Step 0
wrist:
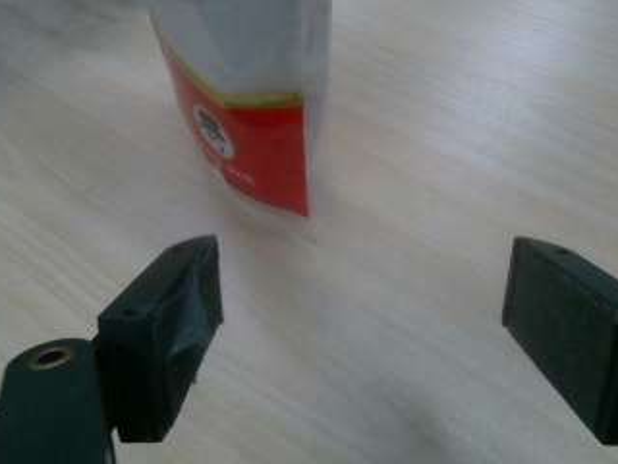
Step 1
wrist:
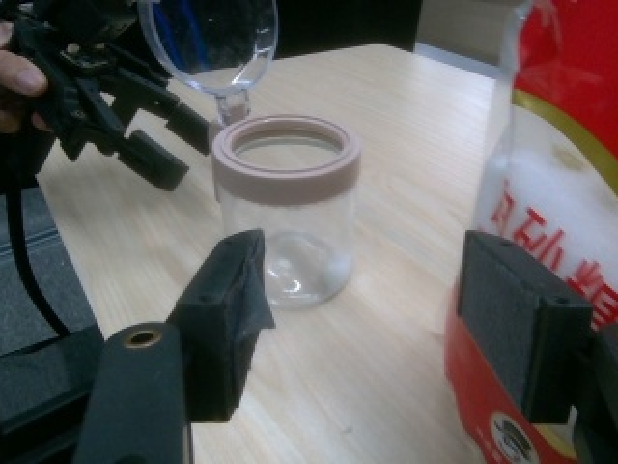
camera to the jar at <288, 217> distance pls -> Estimated at 21.2 cm.
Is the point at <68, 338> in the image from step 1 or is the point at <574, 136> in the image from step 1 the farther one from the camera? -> The point at <68, 338> in the image from step 1.
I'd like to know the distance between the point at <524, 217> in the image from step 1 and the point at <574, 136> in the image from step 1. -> Straight line: 2.9 cm.
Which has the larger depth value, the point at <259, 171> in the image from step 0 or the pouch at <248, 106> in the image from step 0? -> The more distant is the point at <259, 171> in the image from step 0.
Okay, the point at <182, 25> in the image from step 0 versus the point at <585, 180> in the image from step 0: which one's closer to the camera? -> The point at <182, 25> in the image from step 0, I think.
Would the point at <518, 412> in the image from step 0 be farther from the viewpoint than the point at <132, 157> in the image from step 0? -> No.
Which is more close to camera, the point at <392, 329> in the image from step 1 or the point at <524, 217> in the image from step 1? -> The point at <524, 217> in the image from step 1 is closer to the camera.
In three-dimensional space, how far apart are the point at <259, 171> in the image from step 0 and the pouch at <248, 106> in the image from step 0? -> Somewhere around 2.9 cm.
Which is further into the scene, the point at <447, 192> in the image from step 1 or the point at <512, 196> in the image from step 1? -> The point at <447, 192> in the image from step 1 is farther.
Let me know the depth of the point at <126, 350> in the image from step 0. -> 6.5 cm, roughly.
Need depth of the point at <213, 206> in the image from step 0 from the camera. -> It's roughly 18.2 cm from the lens.
